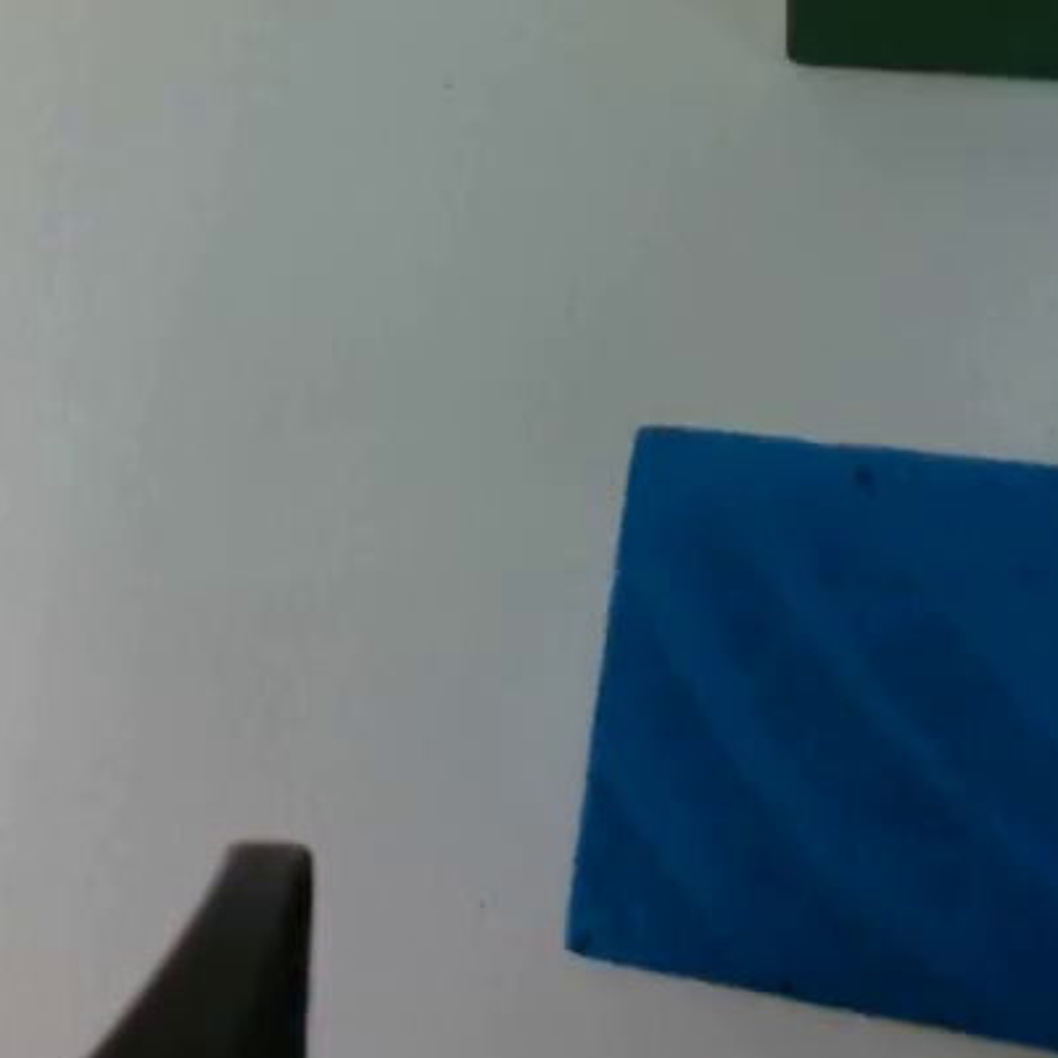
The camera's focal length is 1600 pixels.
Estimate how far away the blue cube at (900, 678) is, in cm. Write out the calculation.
True size ≈ 5.0 cm
Edge pixels: (859, 1012), (929, 455)
Size in pixels = √((929 - 859)² + (1012 - 455)²) = 561 px
Distance = focal length × true size / size in pixels = 1600 × 5.0 / 561 = 14.3 cm
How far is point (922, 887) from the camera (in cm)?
14.2
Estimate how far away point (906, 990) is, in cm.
14.1
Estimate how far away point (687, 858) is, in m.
0.15
